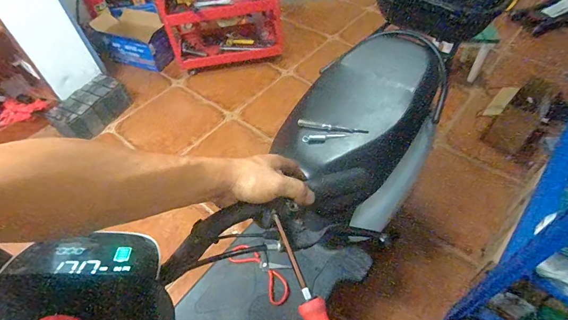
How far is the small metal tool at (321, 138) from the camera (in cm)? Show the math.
Opposite edges: (302, 137), (346, 136)
Actual size across the line of sight ≈ 10.5 cm
Size in pixels = √((346 - 302)² + (137 - 136)²) = 44 px
Focal length ≈ 330 px
Distance from the camera = focal length · actual size / size in pixels = 330 · 10.5 / 44 = 78.8 cm
